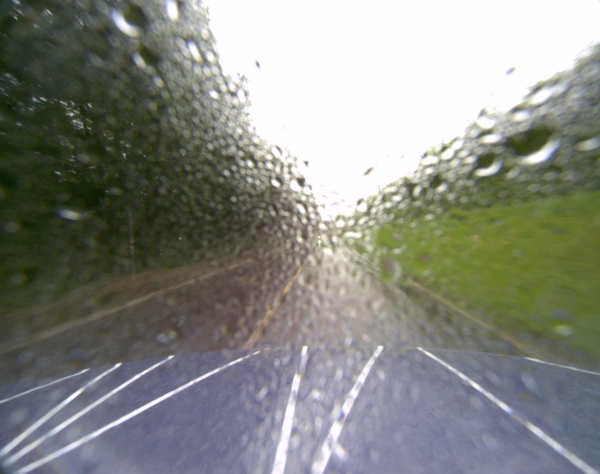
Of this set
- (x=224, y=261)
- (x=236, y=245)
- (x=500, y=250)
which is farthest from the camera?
(x=236, y=245)

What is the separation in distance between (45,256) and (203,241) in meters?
7.41

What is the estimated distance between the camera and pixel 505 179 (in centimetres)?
785

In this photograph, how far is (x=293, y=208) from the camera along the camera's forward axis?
27671mm

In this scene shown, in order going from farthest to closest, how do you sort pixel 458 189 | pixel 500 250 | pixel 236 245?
pixel 236 245 > pixel 458 189 > pixel 500 250

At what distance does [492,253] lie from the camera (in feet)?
16.6

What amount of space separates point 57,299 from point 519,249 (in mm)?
11300

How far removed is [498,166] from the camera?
8062 millimetres

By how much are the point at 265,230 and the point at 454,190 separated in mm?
18107

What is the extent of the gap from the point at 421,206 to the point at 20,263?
17.5m

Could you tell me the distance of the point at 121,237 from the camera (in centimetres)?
940

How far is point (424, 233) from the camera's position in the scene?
31.1 ft

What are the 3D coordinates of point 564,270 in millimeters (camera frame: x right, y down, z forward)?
(4243, 535, 3475)

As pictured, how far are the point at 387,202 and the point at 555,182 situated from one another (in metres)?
15.3

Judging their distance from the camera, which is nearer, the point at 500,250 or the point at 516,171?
the point at 500,250

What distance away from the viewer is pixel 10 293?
17.8 ft

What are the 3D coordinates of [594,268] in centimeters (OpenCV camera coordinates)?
(429, 46, 314)

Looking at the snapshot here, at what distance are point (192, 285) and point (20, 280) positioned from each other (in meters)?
3.94

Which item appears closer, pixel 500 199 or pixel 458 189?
pixel 500 199

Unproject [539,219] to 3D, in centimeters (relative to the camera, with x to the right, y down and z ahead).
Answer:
(521, -37, 471)

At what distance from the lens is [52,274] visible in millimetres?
6518

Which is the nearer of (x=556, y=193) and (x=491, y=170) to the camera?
(x=556, y=193)

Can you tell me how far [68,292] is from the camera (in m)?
6.65
